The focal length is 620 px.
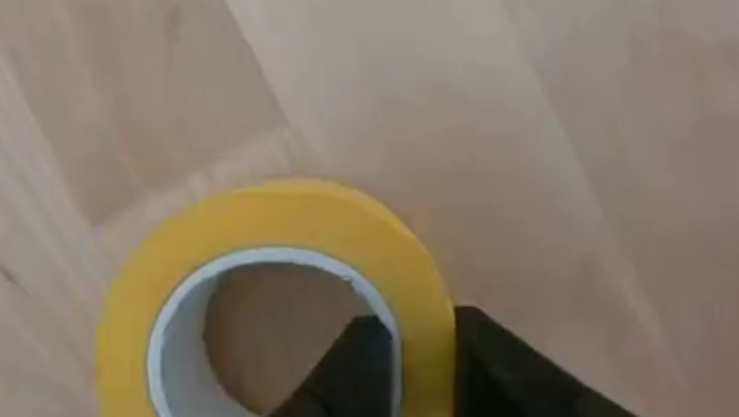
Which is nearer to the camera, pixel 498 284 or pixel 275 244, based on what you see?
pixel 275 244

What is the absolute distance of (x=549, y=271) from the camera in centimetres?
12.2

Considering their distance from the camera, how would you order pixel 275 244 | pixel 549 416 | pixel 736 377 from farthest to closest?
pixel 736 377 → pixel 275 244 → pixel 549 416

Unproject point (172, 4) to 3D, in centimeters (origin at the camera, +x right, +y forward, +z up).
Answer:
(-4.1, 12.7, 4.2)

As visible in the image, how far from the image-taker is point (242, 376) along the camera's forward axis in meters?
0.13

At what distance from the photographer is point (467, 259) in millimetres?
123

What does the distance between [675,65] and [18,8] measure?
0.13 metres

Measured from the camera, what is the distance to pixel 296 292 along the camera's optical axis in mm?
126

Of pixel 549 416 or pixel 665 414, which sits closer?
pixel 549 416

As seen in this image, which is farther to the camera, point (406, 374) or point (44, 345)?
point (44, 345)

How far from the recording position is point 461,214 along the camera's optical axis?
0.12m

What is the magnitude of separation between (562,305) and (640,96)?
4.3 centimetres

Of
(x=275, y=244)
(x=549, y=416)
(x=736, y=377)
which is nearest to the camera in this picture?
(x=549, y=416)

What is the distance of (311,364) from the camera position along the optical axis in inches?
5.00

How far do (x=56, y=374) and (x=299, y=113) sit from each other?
0.08 m

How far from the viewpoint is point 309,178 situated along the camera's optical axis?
0.408 ft

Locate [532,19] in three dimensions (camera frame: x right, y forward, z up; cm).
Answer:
(3.1, 12.0, 3.6)

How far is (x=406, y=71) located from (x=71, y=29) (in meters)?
0.07

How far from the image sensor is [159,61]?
0.13 metres

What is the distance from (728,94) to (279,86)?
0.281 ft

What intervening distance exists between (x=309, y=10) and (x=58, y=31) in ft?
0.18

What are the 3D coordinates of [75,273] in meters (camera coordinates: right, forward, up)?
(-0.064, 0.132, -0.014)

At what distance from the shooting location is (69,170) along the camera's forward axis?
0.430ft
